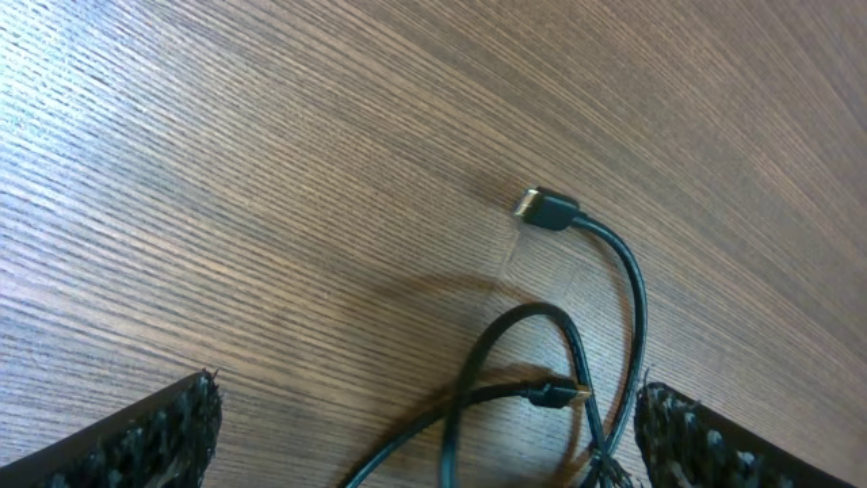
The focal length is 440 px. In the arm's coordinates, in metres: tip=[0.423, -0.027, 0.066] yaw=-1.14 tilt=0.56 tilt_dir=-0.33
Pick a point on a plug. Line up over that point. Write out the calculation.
Plug: at (546, 209)
Where the gripper would land: (349, 321)
Error right in the image ≈ 0.085 m
Error up in the image ≈ 0.044 m
Image right, in the arm's axes = (cos(yaw), sin(yaw)) = (cos(-1.14), sin(-1.14)) = (0.418, -0.909)
Image up, in the arm's axes = (-sin(yaw), cos(yaw)) = (0.909, 0.418)
Move = error right × image right + error up × image up = 0.085 × (0.418, -0.909) + 0.044 × (0.909, 0.418) = (0.076, -0.059) m
New position = tip + move = (0.423, -0.027) + (0.076, -0.059) = (0.499, -0.086) m
Length of the move = √(0.076² + (-0.059)²) = 0.096 m
Already lined up (within 0.02 m)? 0.096 ≥ 0.02, so no
